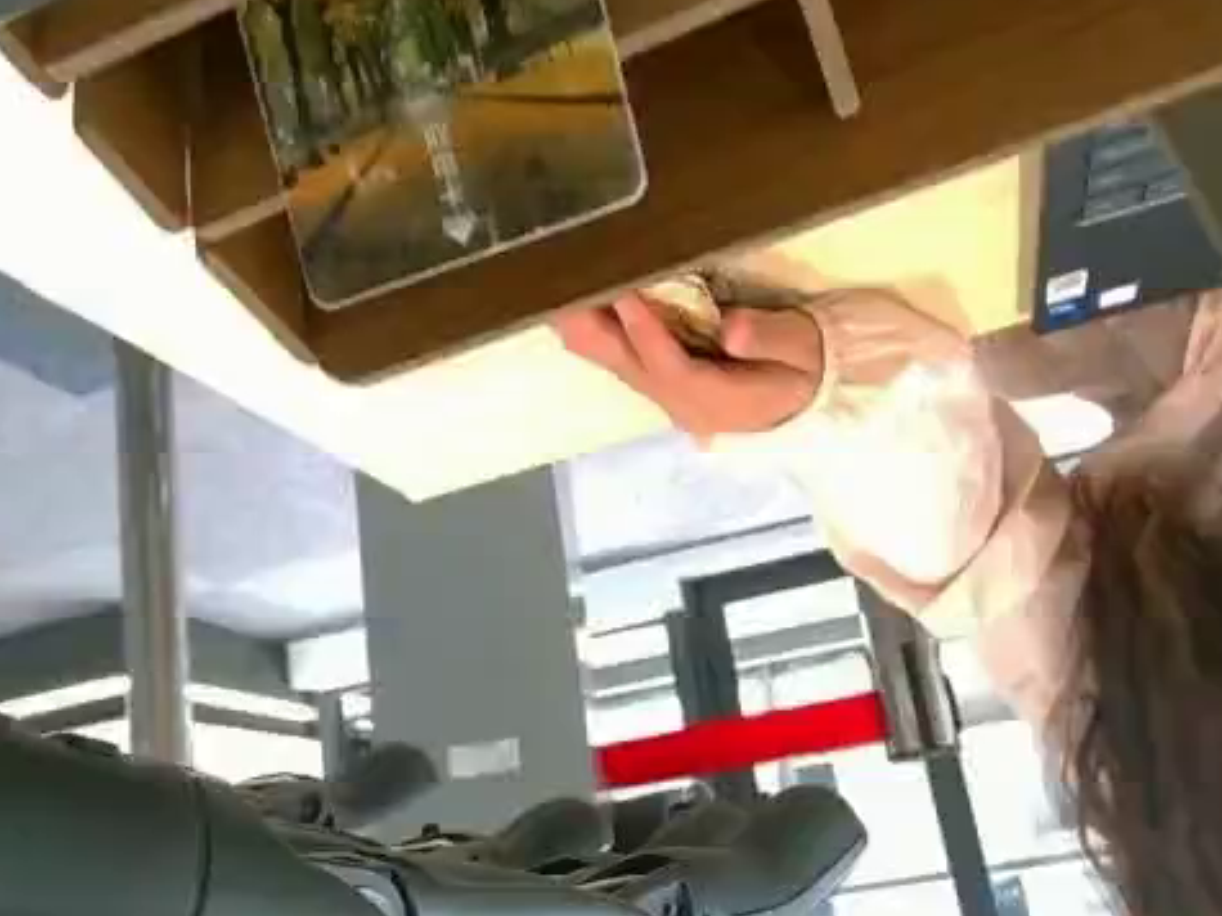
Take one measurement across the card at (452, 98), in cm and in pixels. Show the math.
Real span ≈ 5.2 cm
Edges: (270, 148), (615, 54)
Span in the image = √((615 - 270)² + (148 - 54)²) = 358 px
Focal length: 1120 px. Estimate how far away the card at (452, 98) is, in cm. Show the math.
Depth = focal length × real span / span in the image = 1120 × 5.2 / 358 = 16.3 cm
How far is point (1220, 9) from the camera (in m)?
0.144
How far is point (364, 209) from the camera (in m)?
0.162
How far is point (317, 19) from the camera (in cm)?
15.5
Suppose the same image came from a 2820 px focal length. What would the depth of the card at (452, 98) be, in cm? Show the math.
Depth = focal length × real span / span in the image = 2820 × 5.2 / 358 = 41.0 cm
